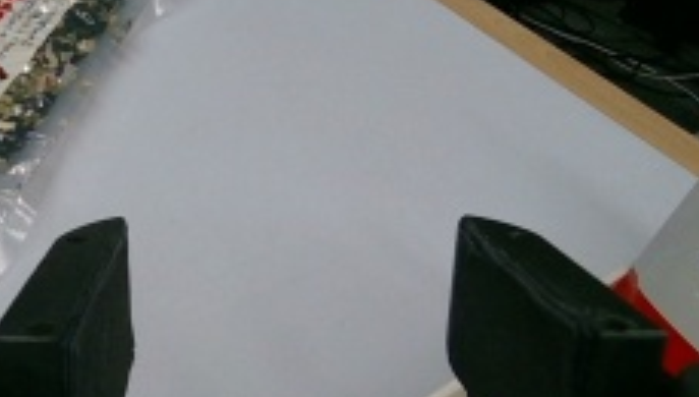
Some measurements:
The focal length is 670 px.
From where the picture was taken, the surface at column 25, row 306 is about 2.7 inches away.
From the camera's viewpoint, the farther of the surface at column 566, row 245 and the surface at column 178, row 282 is the surface at column 566, row 245.
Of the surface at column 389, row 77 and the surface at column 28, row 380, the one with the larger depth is the surface at column 389, row 77.
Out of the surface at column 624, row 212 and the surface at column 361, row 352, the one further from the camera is the surface at column 624, row 212.
